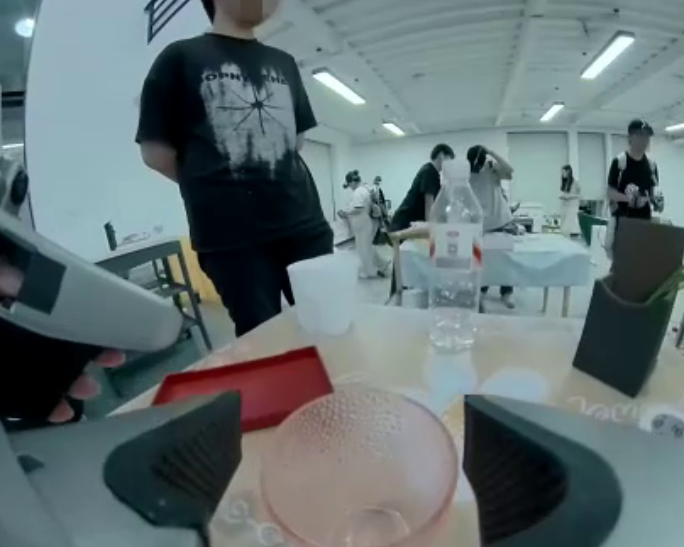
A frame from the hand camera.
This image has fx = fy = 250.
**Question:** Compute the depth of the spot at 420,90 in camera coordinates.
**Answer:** The spot at 420,90 sits about 3.36m away.

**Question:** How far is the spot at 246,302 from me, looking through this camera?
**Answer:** Its depth is about 0.65m.

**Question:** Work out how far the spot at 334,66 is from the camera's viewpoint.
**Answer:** Roughly 2.54m from the viewpoint.

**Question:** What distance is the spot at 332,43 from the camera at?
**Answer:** Roughly 1.97m from the viewpoint.

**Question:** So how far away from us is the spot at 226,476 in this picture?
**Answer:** 0.07m.

